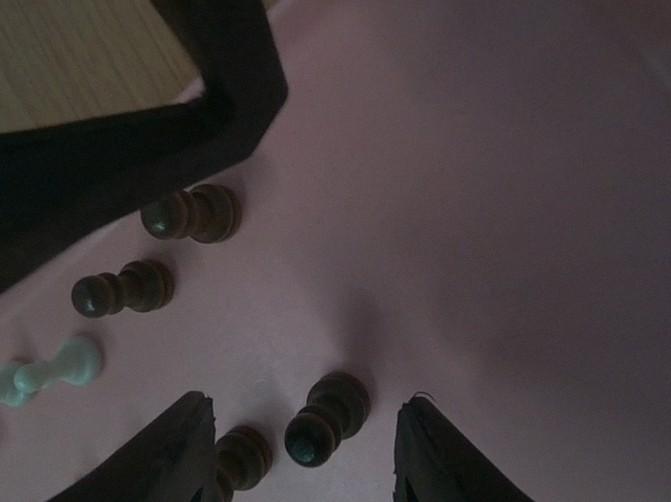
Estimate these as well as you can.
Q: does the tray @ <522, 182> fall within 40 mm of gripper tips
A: no
